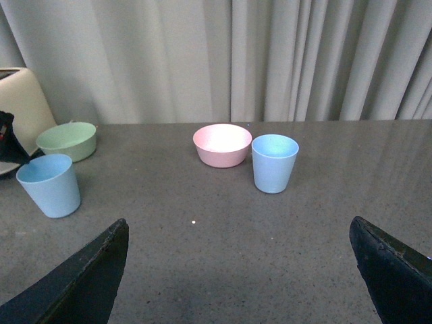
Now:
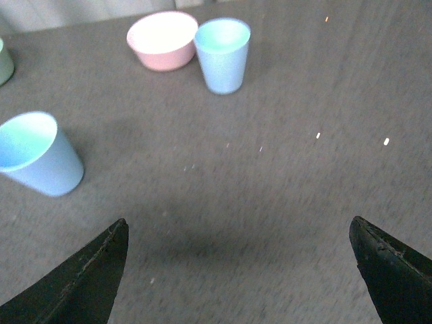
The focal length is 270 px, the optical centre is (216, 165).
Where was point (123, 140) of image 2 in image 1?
[177, 218]
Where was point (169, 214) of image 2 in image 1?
[213, 294]
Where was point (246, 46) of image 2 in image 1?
[294, 156]
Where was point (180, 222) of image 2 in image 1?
[223, 303]
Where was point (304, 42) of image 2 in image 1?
[340, 160]
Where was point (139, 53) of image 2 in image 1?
[200, 149]
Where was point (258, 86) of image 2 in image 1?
[300, 190]
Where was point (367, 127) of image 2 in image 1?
[406, 241]
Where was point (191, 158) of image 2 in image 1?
[237, 244]
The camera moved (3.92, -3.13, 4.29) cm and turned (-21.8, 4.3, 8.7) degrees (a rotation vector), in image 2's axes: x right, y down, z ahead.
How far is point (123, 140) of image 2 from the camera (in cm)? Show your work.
In image 1: (177, 218)
Lens distortion: small
With the camera's turn undone = (177, 218) rotated by (21.8, -4.3, -8.7) degrees = (157, 121)
Parallax in x = 157 − 123 = 34 px
Pixels from centre = 157 − 216 = -59 px
Depth = (focal length × move right − pixels from centre × move ahead) ÷ parallax = (270 × 3.92 − (-59) × 4.29) ÷ 34 = (1058.4 − (-253.11)) ÷ 34 = 1311.51 ÷ 34 = 38.6 cm
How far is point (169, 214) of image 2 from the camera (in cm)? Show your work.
In image 1: (213, 294)
Lens distortion: small
With the camera's turn undone = (213, 294) rotated by (21.8, -4.3, -8.7) degrees = (204, 184)
Parallax in x = 204 − 169 = 35 px
Pixels from centre = 204 − 216 = -12 px
Depth = (focal length × move right − pixels from centre × move ahead) ÷ parallax = (270 × 3.92 − (-12) × 4.29) ÷ 35 = (1058.4 − (-51.48)) ÷ 35 = 1109.88 ÷ 35 = 31.7 cm
